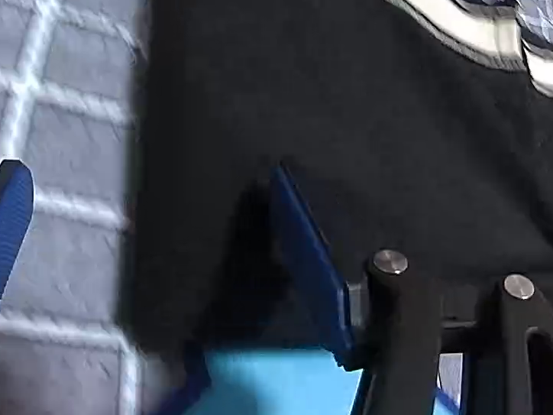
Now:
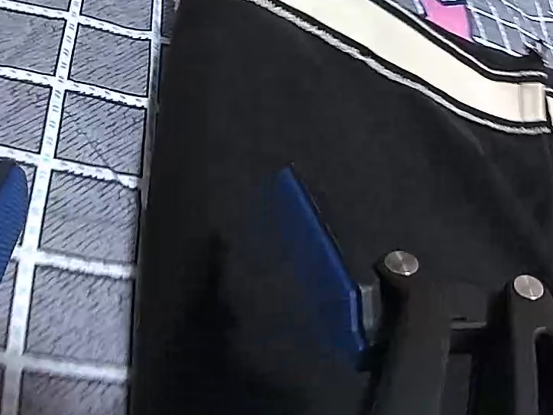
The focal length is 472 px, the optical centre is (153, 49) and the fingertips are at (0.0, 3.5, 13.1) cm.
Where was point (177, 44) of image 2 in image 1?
out of view
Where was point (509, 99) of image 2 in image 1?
[485, 34]
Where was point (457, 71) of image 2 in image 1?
out of view
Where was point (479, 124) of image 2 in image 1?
[457, 52]
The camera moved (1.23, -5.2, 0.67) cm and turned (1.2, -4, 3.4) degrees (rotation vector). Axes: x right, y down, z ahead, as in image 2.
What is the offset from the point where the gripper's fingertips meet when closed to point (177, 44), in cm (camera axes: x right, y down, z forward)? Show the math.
In image 1: out of view, so can't triangulate
Depth ≈ 19.4 cm
Right of the camera = (x − centre x) × depth ÷ focal length = (177 − 153) × 19.4 ÷ 472 = 1.0 cm
Down from the camera = (y − centre y) × depth ÷ focal length = (44 − 49) × 19.4 ÷ 472 = -0.2 cm
From the fingertips = (right, down, depth) − fingertips = (1.0, -0.2, 19.4) − (0.0, 3.5, 13.1) = (1.0, -3.7, 6.3) cm
Between the fingers? no
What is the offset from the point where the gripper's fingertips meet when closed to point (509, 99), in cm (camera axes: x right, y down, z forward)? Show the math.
In image 1: (485, 34)
Lens distortion: too large to triangulate
Depth ≈ 24.9 cm
Right of the camera ≈ 23.9 cm
Down from the camera ≈ 3.4 cm
From the fingertips = (right, down, depth) − fingertips = (23.9, 3.4, 24.9) − (0.0, 3.5, 13.1) = (23.9, -0.1, 11.8) cm
Between the fingers? no
